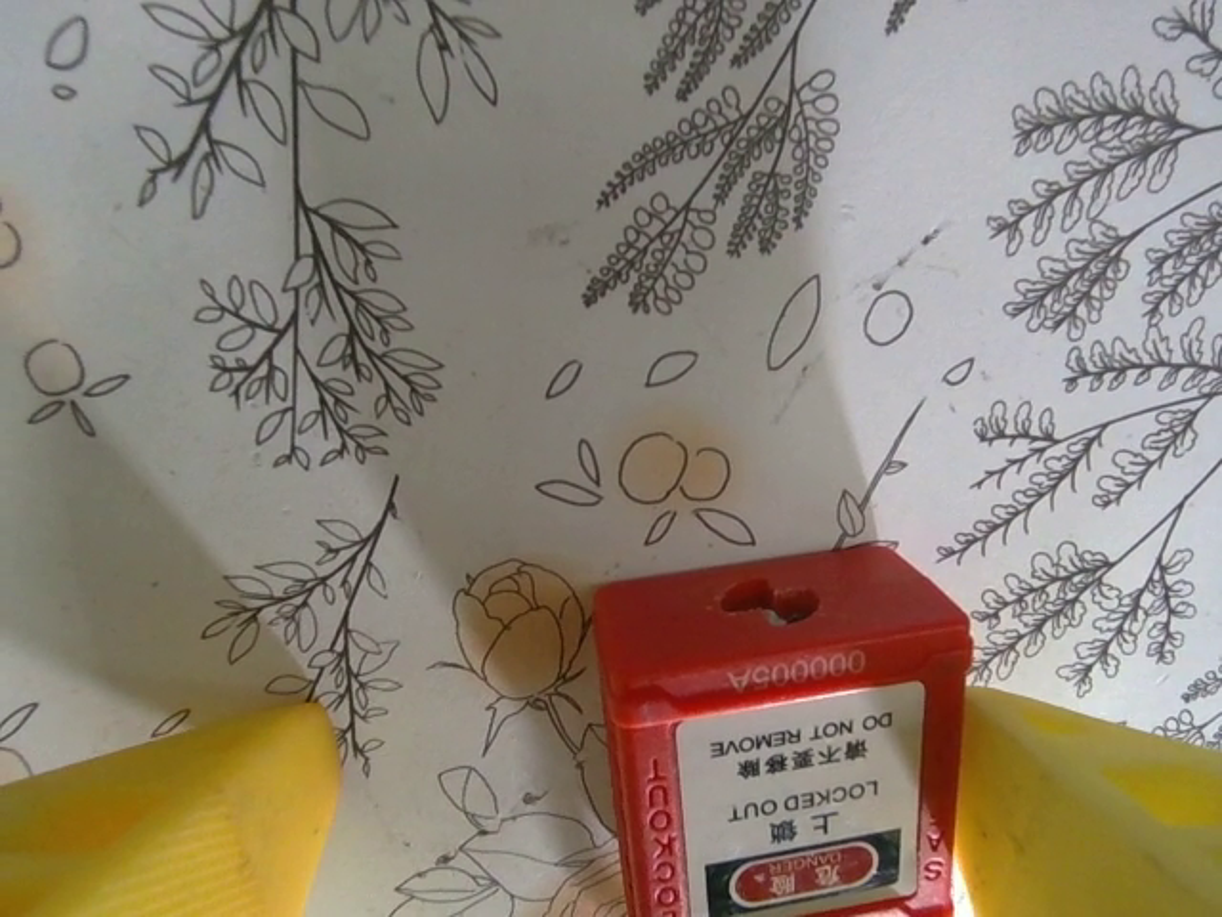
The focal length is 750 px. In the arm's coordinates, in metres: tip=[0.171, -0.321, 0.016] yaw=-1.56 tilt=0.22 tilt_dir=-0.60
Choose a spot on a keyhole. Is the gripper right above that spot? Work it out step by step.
Keyhole: pixel (787, 606)
Going straight down, the gripper lands at: (631, 732)
Gap right in the picture ≈ 0.018 m
Gap up in the picture ≈ 0.018 m
Picture right, in the arm's axes = (cos(yaw), sin(yaw)) = (cos(-1.56), sin(-1.56)) = (0.011, -1.000)
Picture up, in the arm's axes = (-sin(yaw), cos(yaw)) = (1.000, 0.011)
Move = gap right × picture right + gap up × picture up = 0.018 × (0.011, -1.000) + 0.018 × (1.000, 0.011) = (0.018, -0.018) m
Goal = tip + move = (0.171, -0.321) + (0.018, -0.018) = (0.189, -0.339) m
Length of the move = √(0.018² + (-0.018)²) = 0.025 m
Lined up (within 0.02 m)? 0.025 ≥ 0.02, so no
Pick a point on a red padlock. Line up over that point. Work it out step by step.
Red padlock: pixel (783, 696)
Going straight down, the gripper lands at: (631, 732)
Gap right in the picture ≈ 0.014 m
Gap up in the picture ≈ 0.014 m
Picture right, in the arm's axes = (cos(yaw), sin(yaw)) = (cos(-1.56), sin(-1.56)) = (0.011, -1.000)
Picture up, in the arm's axes = (-sin(yaw), cos(yaw)) = (1.000, 0.011)
Move = gap right × picture right + gap up × picture up = 0.014 × (0.011, -1.000) + 0.014 × (1.000, 0.011) = (0.014, -0.014) m
Goal = tip + move = (0.171, -0.321) + (0.014, -0.014) = (0.185, -0.335) m
Length of the move = √(0.014² + (-0.014)²) = 0.01980 m
Lined up to begin with (within 0.02 m)? 0.01980 < 0.02, so yes
